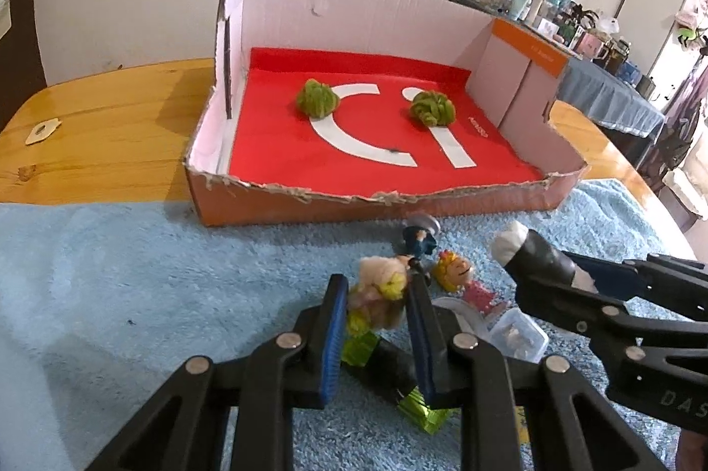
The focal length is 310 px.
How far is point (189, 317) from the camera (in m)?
0.12
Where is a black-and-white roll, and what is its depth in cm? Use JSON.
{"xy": [519, 248], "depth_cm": 12.2}
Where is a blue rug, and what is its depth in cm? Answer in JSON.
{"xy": [150, 275], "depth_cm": 13.1}
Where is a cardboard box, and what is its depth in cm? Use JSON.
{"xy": [511, 69], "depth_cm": 28.7}
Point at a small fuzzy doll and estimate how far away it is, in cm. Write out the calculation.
Position in the image: (376, 300)
Endpoints: (378, 256), (378, 329)
Apparent span = 329 - 256 = 73 px
Physical span ≈ 2.9 cm
Distance = focal length · physical span / apparent span = 310 · 2.9 / 73 = 12.3 cm
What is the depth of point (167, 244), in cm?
14.6
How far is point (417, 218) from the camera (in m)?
0.18
